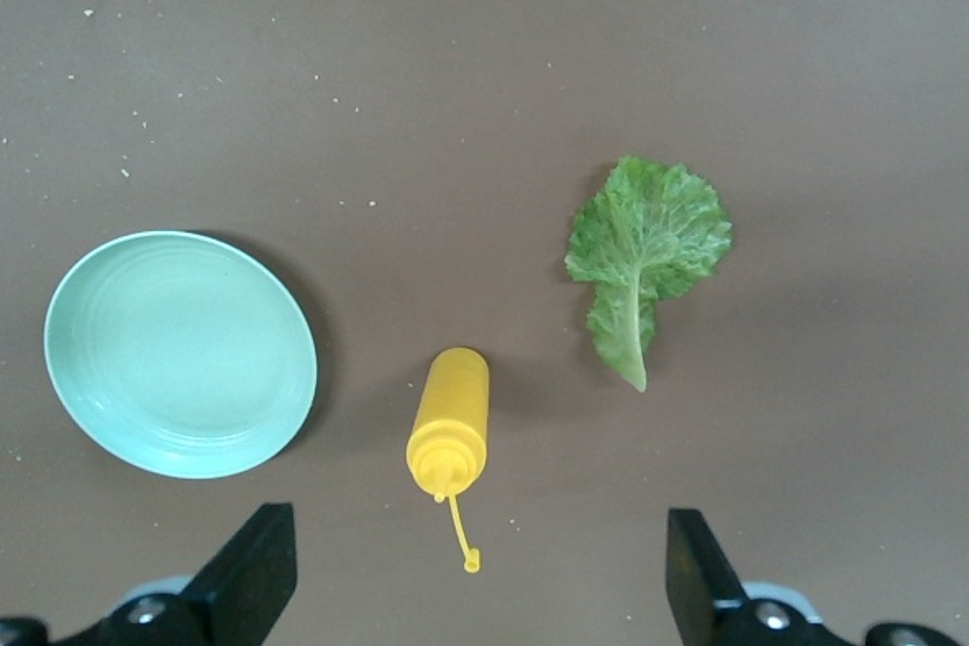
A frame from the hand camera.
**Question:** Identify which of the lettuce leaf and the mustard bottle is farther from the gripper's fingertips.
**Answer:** the lettuce leaf

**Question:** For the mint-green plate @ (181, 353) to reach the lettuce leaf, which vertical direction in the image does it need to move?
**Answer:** up

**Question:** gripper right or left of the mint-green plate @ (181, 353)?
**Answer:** right

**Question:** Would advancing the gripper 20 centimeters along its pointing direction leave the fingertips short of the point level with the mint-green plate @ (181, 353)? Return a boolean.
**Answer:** true

